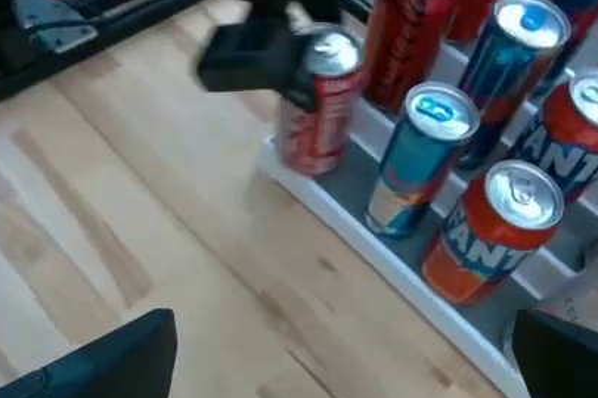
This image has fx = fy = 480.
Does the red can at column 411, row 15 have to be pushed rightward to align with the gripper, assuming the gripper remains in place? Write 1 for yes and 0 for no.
0
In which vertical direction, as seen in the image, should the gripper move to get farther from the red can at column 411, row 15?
down
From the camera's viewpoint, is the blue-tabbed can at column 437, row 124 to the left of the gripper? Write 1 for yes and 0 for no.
0
